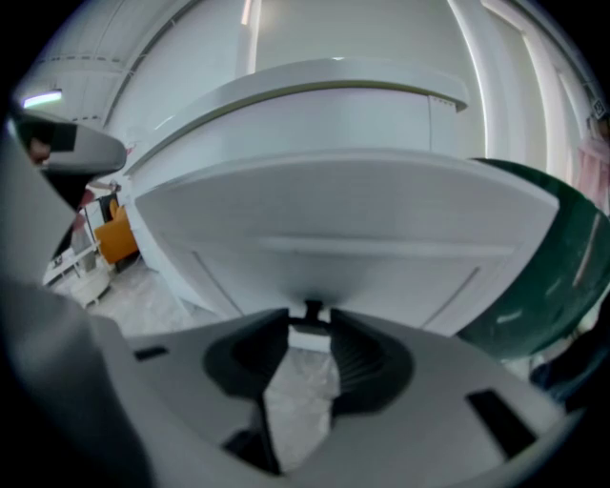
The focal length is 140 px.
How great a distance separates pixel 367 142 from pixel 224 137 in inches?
9.68

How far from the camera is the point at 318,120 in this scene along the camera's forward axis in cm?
17.2

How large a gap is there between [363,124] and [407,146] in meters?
0.070

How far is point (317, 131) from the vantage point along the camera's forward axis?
179mm

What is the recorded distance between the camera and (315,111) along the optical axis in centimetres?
16.6

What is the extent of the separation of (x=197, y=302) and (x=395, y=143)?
802 mm

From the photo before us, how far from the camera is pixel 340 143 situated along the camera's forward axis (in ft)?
0.591

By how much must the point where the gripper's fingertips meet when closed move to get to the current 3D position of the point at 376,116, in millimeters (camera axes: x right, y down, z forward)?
(102, -228, 45)

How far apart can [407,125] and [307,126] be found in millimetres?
145

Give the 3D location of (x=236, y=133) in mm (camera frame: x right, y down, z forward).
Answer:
(-124, -189, 202)

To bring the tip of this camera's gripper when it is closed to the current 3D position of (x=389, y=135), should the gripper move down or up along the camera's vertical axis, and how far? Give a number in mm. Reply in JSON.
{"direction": "up", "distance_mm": 202}

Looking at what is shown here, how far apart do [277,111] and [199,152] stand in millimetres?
189

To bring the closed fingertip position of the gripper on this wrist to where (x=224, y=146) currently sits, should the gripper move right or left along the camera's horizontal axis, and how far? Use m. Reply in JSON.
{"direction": "left", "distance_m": 0.147}

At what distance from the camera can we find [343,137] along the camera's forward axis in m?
0.176

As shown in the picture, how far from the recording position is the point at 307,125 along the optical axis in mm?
178

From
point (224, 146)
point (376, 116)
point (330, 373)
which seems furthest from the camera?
point (330, 373)

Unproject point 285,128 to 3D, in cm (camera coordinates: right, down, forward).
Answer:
(-3.4, -17.5, 18.6)

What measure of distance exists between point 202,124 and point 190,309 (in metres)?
0.834

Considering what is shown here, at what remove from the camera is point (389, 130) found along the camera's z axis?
15.5cm

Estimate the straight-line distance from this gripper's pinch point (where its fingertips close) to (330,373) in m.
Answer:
0.540

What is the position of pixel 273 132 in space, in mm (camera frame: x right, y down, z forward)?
(-55, -174, 191)

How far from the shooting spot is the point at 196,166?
0.804 feet

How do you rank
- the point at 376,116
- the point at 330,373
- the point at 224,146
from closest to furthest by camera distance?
the point at 376,116 < the point at 224,146 < the point at 330,373

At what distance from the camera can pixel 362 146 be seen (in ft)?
0.573

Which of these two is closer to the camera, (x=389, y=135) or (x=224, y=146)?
(x=389, y=135)

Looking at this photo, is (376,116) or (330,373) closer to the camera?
(376,116)
